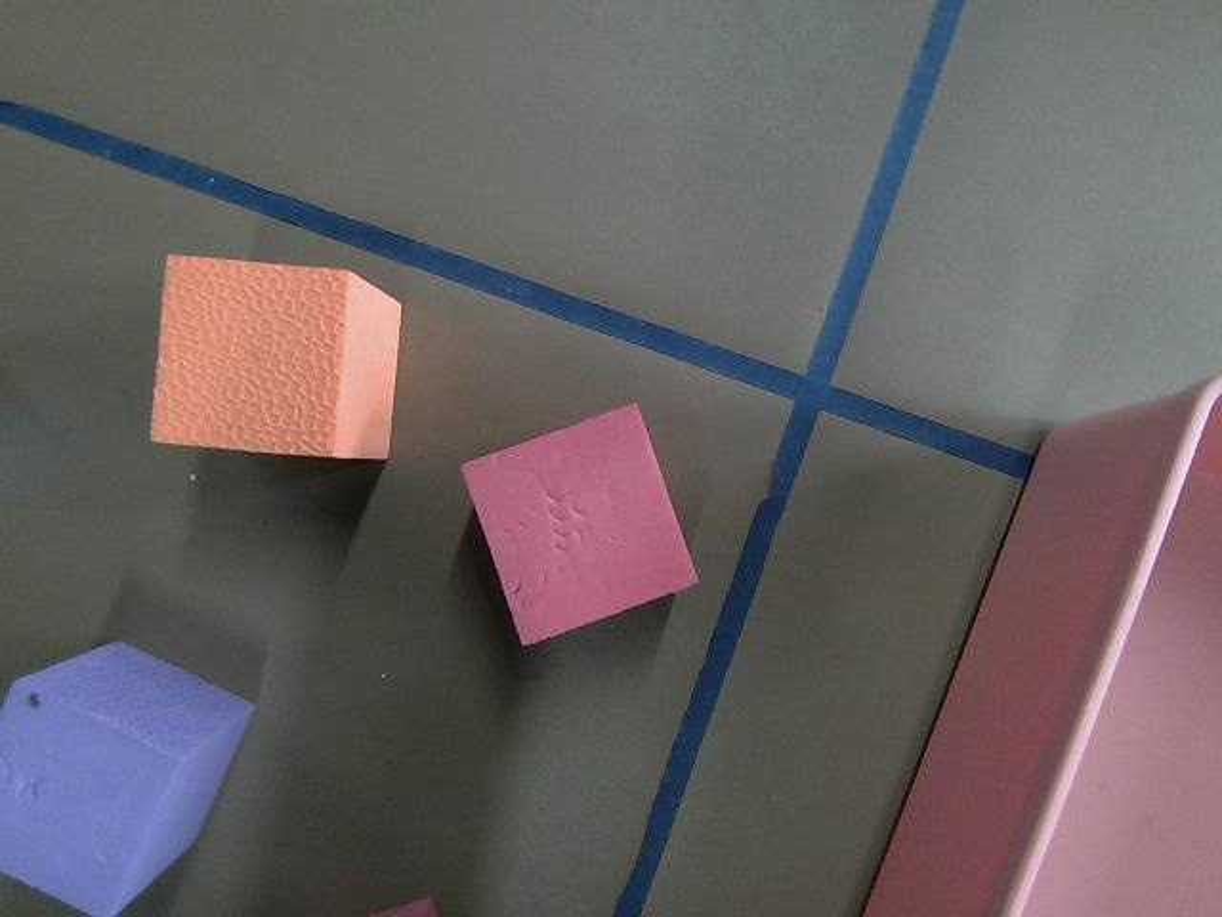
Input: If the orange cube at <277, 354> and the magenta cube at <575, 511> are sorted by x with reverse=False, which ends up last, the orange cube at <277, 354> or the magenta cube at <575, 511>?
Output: The magenta cube
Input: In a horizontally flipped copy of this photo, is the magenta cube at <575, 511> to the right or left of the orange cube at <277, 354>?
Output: Left
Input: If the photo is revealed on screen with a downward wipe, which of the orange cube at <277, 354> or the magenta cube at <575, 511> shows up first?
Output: The orange cube
